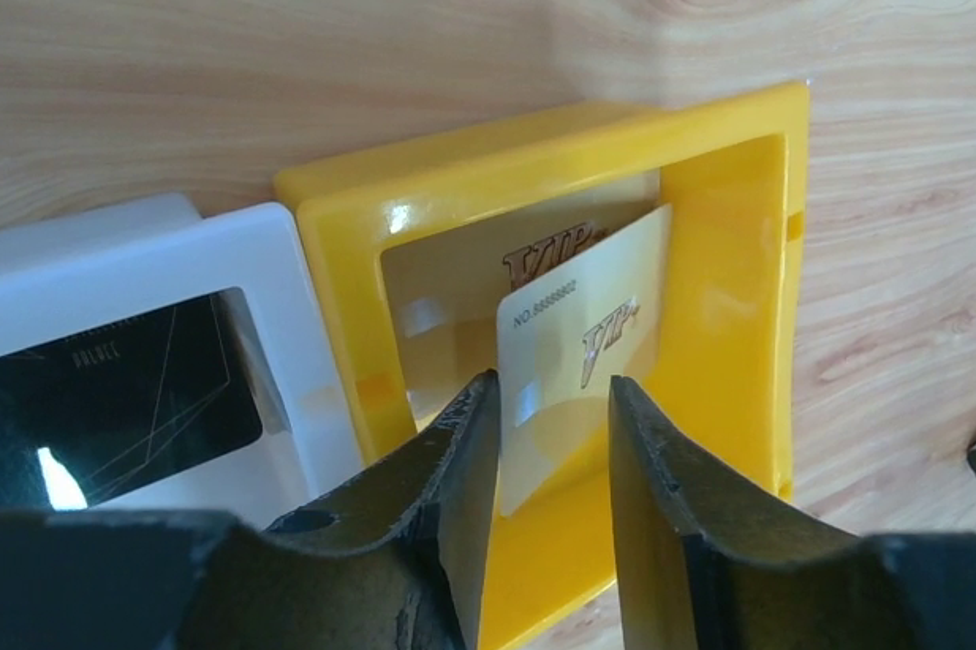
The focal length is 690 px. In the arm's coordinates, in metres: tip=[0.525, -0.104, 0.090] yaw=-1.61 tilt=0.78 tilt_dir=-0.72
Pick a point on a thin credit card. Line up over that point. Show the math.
Thin credit card: at (578, 320)
Where the gripper would land: (532, 373)
Gap right in the image: about 0.016 m
Gap up in the image: about 0.009 m
Image right, in the arm's axes = (cos(yaw), sin(yaw)) = (cos(-1.61), sin(-1.61)) = (-0.039, -0.999)
Image up, in the arm's axes = (-sin(yaw), cos(yaw)) = (0.999, -0.039)
Move = gap right * image right + gap up * image up = 0.016 * (-0.039, -0.999) + 0.009 * (0.999, -0.039) = (0.008, -0.016) m
Target = tip + move = (0.525, -0.104) + (0.008, -0.016) = (0.533, -0.120) m
Distance to move = sqrt(0.008^2 + (-0.016)^2) = 0.018 m
Lined up before moving (within 0.02 m)? 0.018 < 0.02, so yes
